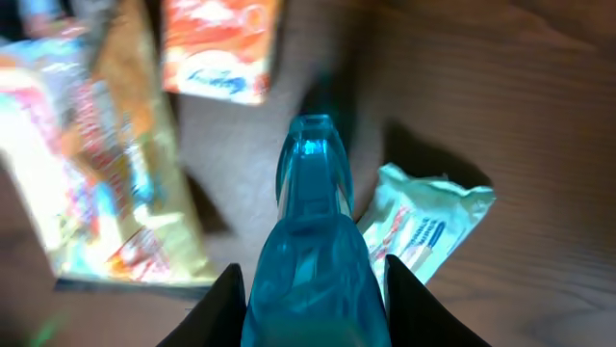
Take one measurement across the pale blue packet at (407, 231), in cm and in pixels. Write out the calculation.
Real size ~ 6.3 cm
Edge pixels: (360, 220), (459, 244)
Size in the image = sqrt((459 - 360)**2 + (244 - 220)**2) = 102 px
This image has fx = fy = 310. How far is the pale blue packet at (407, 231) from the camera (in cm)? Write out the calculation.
Depth = focal length * real size / size in the image = 310 * 6.3 / 102 = 19.1 cm
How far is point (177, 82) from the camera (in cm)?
15.4
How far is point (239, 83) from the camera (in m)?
0.15
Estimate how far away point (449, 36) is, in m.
0.17
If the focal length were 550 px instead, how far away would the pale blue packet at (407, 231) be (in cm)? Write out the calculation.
Depth = focal length * real size / size in the image = 550 * 6.3 / 102 = 34.0 cm
